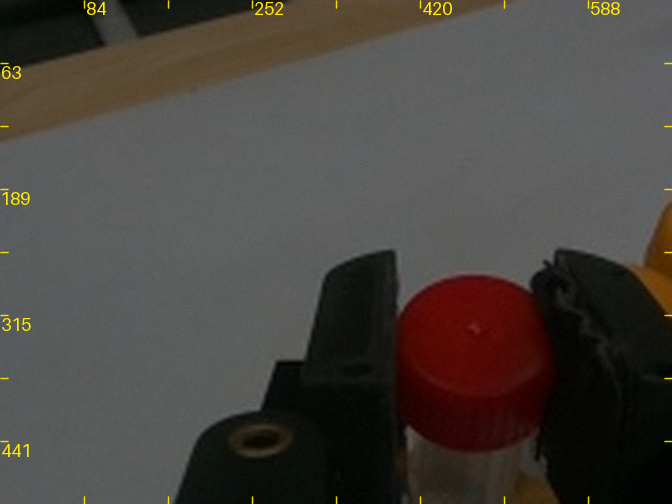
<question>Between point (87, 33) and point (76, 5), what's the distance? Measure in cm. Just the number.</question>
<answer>13.2</answer>
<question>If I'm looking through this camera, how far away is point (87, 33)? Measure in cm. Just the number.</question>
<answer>169.3</answer>
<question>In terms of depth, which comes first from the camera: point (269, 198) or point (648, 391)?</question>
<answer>point (648, 391)</answer>
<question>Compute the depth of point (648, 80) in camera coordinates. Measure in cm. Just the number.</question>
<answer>38.0</answer>
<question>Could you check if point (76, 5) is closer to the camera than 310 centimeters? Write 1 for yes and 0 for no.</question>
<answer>1</answer>
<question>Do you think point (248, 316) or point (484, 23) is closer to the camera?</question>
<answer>point (248, 316)</answer>
